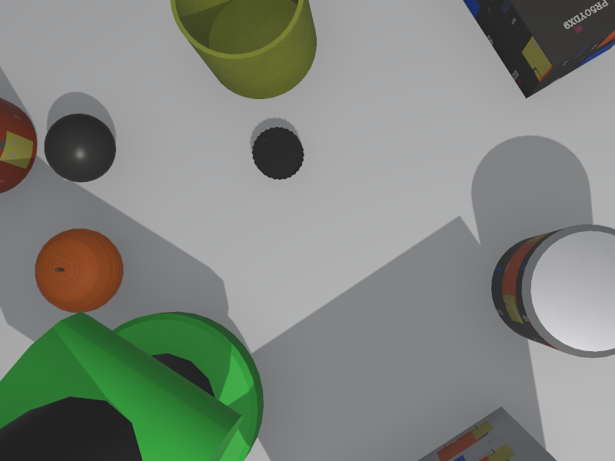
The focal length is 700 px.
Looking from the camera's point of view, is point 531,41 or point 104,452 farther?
point 531,41

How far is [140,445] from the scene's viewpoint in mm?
342

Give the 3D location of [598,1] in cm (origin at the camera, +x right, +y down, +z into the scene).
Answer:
(17.8, -14.0, 42.9)

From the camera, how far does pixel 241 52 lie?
1.715 ft

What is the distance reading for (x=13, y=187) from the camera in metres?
0.531

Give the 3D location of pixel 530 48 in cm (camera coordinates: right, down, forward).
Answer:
(14.2, -11.5, 44.6)

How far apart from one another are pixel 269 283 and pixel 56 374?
0.192 metres

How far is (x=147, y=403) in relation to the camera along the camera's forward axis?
1.164ft

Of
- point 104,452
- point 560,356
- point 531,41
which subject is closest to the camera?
point 104,452

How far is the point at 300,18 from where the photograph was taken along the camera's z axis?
0.432m

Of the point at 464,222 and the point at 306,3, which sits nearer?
the point at 306,3

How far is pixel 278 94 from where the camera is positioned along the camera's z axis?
1.700ft

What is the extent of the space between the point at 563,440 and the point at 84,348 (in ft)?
1.075

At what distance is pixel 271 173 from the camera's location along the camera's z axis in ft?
1.651

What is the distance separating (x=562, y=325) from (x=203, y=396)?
20.0cm

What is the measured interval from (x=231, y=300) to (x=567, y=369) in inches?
9.57

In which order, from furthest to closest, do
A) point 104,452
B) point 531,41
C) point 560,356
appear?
point 560,356 → point 531,41 → point 104,452

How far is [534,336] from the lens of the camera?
1.369 feet

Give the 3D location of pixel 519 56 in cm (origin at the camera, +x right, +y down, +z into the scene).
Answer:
(14.2, -11.7, 47.2)

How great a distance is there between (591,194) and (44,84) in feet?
1.360

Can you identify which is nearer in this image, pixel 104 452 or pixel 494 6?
pixel 104 452

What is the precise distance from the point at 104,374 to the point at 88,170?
0.185 m

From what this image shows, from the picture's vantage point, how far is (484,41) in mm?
511
